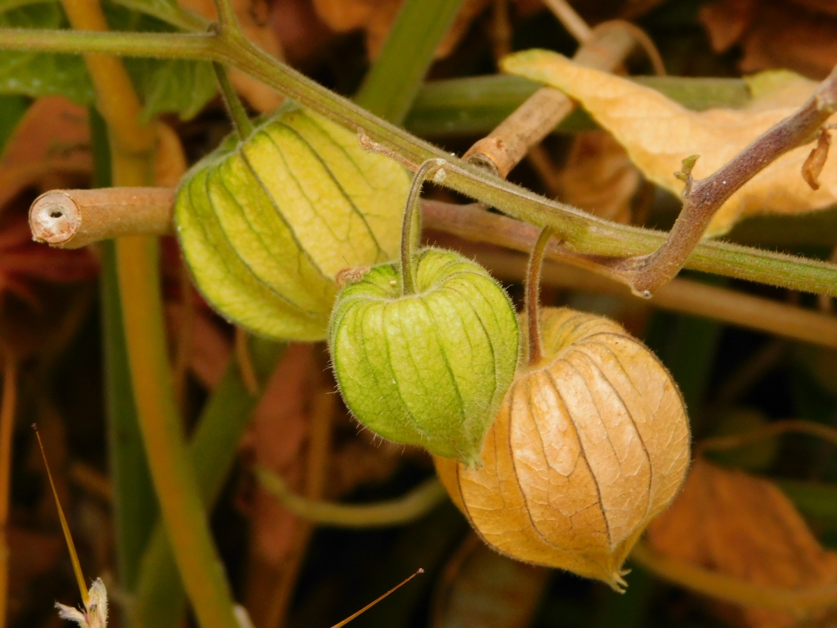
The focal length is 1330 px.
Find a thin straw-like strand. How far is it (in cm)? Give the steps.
Location: (65, 528)
Endpoints: (33, 423), (88, 607)
Size in the image = sqrt((88 - 33)^2 + (607 - 423)^2) = 192 px
Real size: about 2.4 cm
Distance = focal length * real size / size in the image = 1330 * 2.4 / 192 = 16.6 cm
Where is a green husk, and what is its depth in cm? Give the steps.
Location: (426, 352)
Endpoints: (397, 265), (449, 456)
Size in the image = sqrt((449 - 397)^2 + (456 - 265)^2) = 198 px
Real size: about 2.4 cm
Distance = focal length * real size / size in the image = 1330 * 2.4 / 198 = 16.1 cm
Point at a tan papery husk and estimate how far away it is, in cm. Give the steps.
Location: (578, 451)
Endpoints: (528, 562), (628, 335)
Size in the image = sqrt((628 - 528)^2 + (562 - 335)^2) = 248 px
Real size: about 3.3 cm
Distance = focal length * real size / size in the image = 1330 * 3.3 / 248 = 17.7 cm
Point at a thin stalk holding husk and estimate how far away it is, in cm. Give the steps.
Location: (534, 296)
Endpoints: (531, 364), (544, 227)
Size in the image = sqrt((544 - 531)^2 + (364 - 227)^2) = 138 px
Real size: about 1.9 cm
Distance = focal length * real size / size in the image = 1330 * 1.9 / 138 = 18.3 cm
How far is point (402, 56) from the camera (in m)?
0.227
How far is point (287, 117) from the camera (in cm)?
19.3
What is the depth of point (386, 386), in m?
0.162
